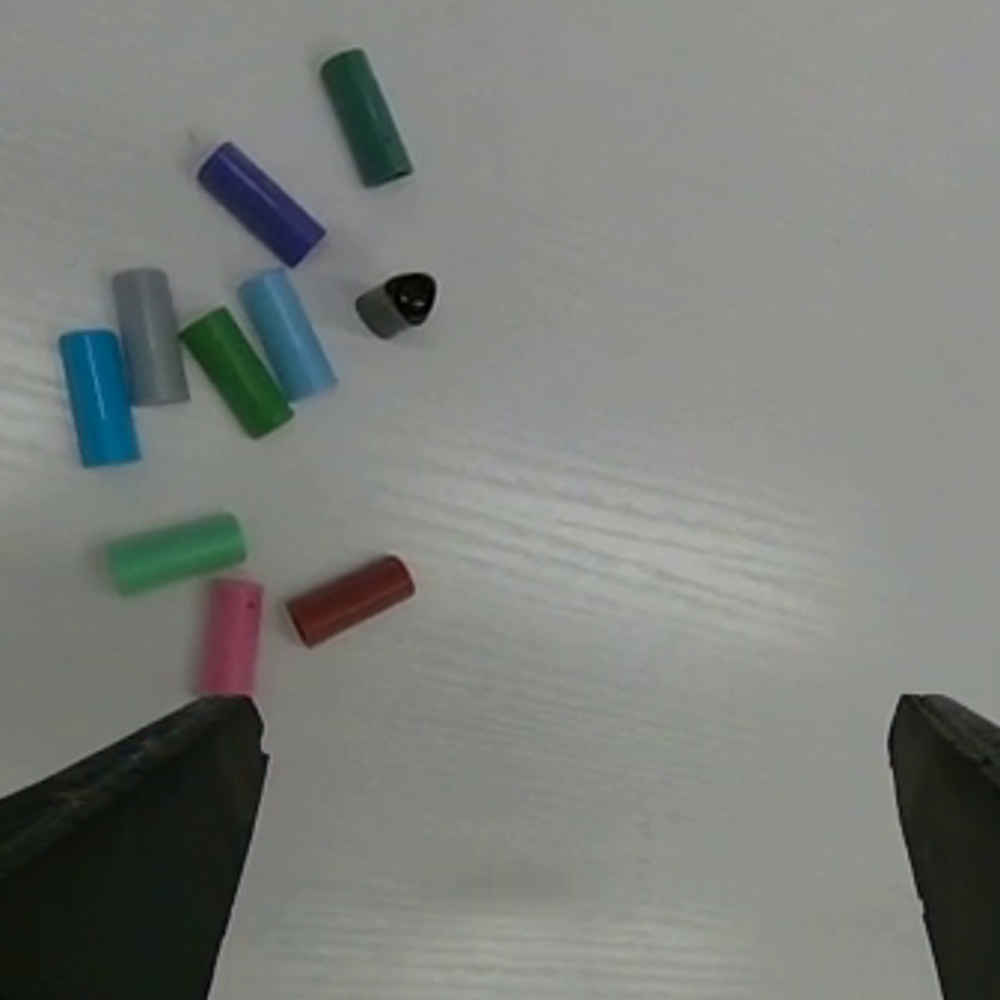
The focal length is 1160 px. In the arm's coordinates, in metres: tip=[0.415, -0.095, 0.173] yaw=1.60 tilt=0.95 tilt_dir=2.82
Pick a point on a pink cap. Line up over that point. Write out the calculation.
Pink cap: at (232, 639)
Spot straight below the gripper: (331, 643)
Offset right in the picture: about -0.023 m
Offset up in the picture: about 0.002 m
Picture right, in the arm's axes = (cos(yaw), sin(yaw)) = (cos(1.60), sin(1.60)) = (-0.029, 1.000)
Picture up, in the arm's axes = (-sin(yaw), cos(yaw)) = (-1.000, -0.029)
Move = offset right * picture right + offset up * picture up = -0.023 * (-0.029, 1.000) + 0.002 * (-1.000, -0.029) = (-0.001, -0.023) m
New position = tip + move = (0.415, -0.095) + (-0.001, -0.023) = (0.414, -0.118) m
Distance to move = sqrt((-0.001)^2 + (-0.023)^2) = 0.023 m
Lined up before moving (within 0.02 m)? 0.023 >= 0.02, so no
